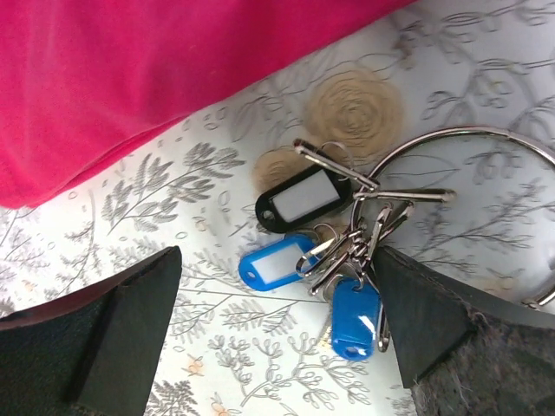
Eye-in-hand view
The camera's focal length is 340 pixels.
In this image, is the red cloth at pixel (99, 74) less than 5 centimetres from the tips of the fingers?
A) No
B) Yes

A

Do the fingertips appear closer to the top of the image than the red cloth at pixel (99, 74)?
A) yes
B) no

B

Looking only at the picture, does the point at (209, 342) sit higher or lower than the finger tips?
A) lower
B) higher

A

